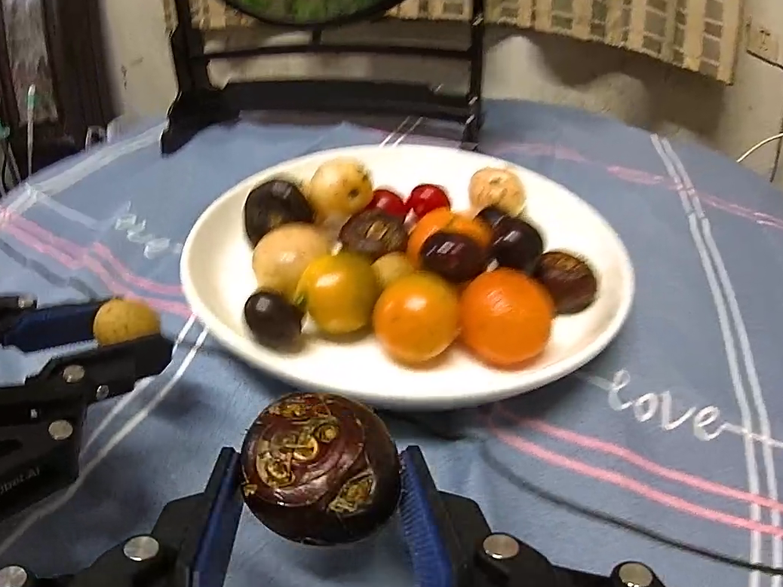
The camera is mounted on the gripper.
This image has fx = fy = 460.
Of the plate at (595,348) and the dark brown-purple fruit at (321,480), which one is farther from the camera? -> plate
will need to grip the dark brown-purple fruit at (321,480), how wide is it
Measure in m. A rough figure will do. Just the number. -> 0.04
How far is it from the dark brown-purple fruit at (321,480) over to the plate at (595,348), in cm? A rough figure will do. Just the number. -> 14
